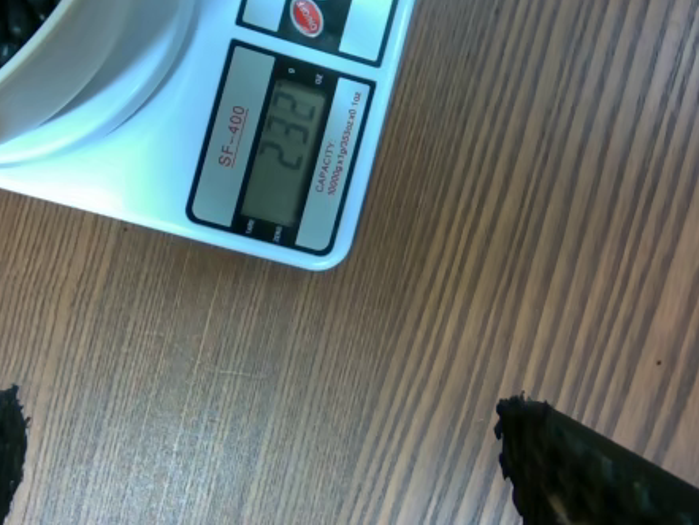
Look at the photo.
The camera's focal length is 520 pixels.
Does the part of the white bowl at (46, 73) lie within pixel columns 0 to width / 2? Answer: Yes
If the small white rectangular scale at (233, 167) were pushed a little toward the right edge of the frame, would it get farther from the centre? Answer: No
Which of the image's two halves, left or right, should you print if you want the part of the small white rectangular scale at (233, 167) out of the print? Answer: Right
